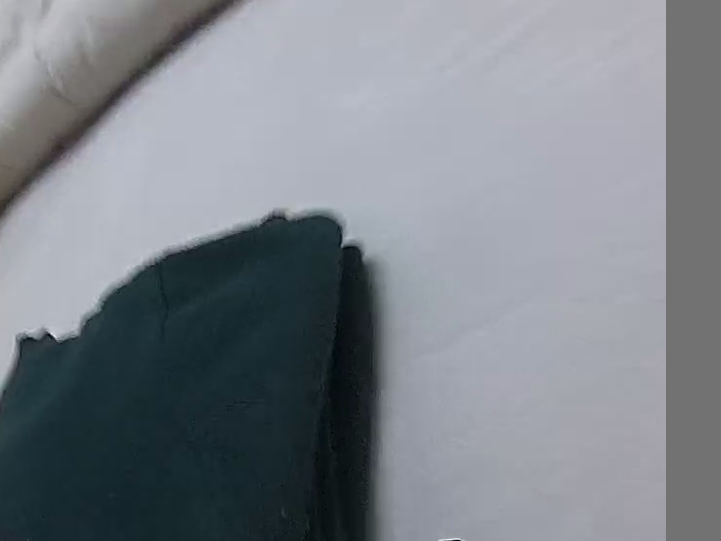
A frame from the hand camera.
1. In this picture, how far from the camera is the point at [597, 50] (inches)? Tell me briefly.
The depth is 8.6 inches.
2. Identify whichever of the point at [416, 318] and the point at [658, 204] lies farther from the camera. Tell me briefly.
The point at [416, 318] is the more distant one.
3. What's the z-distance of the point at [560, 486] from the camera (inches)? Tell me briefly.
Roughly 5.3 inches.
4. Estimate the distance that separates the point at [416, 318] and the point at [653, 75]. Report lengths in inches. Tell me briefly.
Straight line: 5.1 inches.
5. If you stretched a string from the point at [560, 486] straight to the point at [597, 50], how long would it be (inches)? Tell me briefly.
About 6.8 inches, straight-line.
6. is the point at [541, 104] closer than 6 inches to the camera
Nope.
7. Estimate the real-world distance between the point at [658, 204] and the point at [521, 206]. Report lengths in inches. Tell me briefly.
1.9 inches
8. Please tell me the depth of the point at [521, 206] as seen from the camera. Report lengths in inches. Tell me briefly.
The depth is 7.7 inches.
